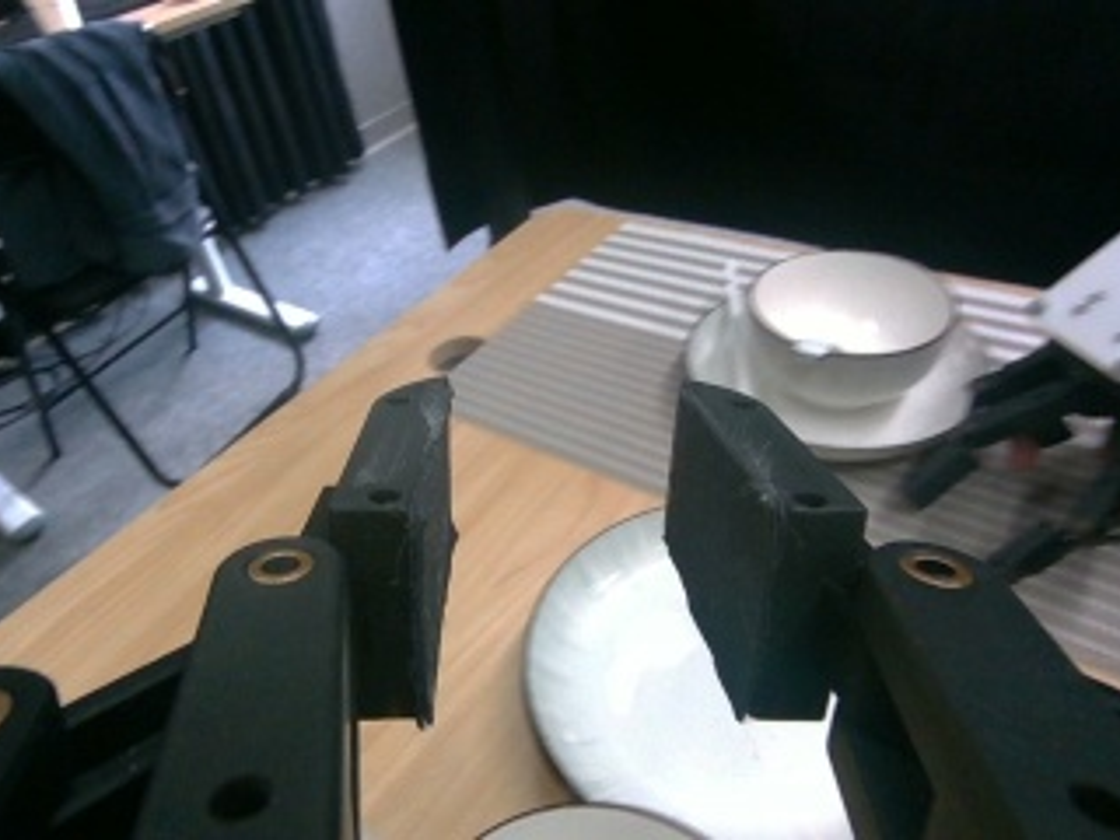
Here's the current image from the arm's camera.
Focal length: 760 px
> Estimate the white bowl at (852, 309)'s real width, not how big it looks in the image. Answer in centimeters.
11.0
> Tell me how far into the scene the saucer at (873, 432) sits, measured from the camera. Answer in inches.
17.9
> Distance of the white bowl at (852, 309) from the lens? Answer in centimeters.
48.8
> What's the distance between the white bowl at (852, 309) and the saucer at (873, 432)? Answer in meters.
0.086
